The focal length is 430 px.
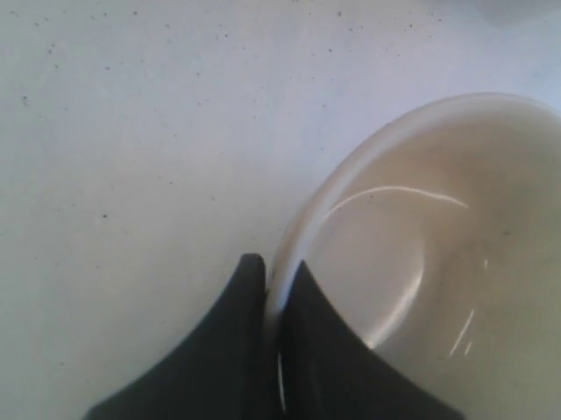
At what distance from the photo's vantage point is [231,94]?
0.170 metres

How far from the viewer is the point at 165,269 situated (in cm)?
15.8

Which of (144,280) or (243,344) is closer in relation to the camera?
(243,344)

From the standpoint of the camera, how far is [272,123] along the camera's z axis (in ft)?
0.572

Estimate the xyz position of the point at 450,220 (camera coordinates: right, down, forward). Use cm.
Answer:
(6.5, 1.1, 16.6)

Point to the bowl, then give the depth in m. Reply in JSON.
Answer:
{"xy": [438, 246], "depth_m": 0.170}

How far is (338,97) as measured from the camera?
0.608 ft

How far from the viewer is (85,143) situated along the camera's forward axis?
5.95 inches

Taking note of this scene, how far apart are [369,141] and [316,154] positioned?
0.022m

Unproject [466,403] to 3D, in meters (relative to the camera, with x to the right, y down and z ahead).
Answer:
(0.065, 0.074, 0.152)

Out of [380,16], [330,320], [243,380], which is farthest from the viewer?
[380,16]

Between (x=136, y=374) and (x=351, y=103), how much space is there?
0.136 metres

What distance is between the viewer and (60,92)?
14.9cm

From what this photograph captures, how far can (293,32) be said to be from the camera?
180 mm

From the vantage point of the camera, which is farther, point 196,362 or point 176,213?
point 176,213

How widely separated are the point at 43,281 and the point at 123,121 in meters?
0.060

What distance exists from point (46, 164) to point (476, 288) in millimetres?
161

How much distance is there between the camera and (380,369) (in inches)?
2.90
